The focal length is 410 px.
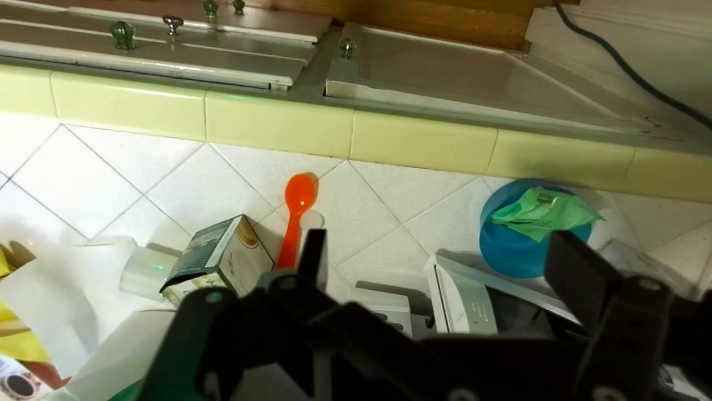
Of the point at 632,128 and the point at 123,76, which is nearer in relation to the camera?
the point at 123,76

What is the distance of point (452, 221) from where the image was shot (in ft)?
1.626

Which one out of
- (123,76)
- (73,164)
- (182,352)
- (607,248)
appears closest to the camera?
(182,352)

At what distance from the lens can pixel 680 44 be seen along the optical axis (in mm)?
646

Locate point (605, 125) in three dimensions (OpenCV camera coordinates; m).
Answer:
(0.290, -0.091, 0.481)

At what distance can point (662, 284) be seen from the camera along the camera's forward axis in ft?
0.381

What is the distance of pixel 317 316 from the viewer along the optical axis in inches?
3.74

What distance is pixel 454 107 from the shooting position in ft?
1.538

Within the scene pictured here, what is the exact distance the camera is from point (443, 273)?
0.452m

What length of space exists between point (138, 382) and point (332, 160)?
31.0cm

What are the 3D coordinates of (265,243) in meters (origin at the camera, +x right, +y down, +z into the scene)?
(-0.118, 0.051, 0.513)

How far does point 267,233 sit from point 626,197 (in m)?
0.428

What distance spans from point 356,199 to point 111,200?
0.291m

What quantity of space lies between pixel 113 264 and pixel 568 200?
1.789 feet

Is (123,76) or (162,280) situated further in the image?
(162,280)

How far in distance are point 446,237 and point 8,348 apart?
23.87 inches

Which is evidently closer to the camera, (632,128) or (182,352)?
(182,352)

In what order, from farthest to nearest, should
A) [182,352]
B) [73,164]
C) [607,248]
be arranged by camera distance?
[607,248] > [73,164] > [182,352]

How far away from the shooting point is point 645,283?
11.6 cm

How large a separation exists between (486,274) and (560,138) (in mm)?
180

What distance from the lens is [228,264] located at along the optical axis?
421mm

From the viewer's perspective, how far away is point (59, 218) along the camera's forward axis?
0.498 meters

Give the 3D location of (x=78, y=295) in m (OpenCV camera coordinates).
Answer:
(-0.376, 0.125, 0.548)
